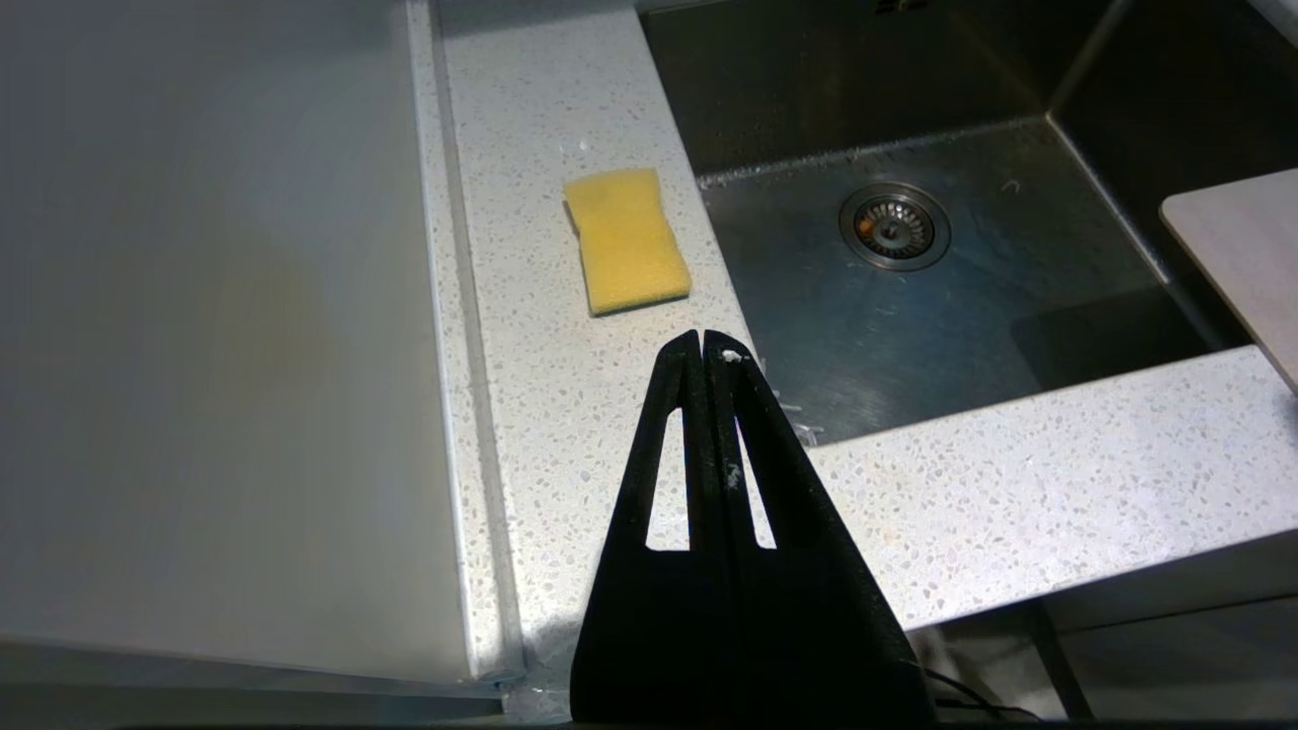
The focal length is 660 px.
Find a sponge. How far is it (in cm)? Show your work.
Position in the image: (626, 239)
Opposite edges: (579, 250), (672, 228)
Apparent size = √((672 − 579)² + (250 − 228)²) = 96 px
Real size ≈ 5.7 cm
Depth = focal length × real size / apparent size = 660 × 5.7 / 96 = 39.2 cm
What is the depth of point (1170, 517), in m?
0.341
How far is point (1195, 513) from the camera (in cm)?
34.1
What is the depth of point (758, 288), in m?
0.677
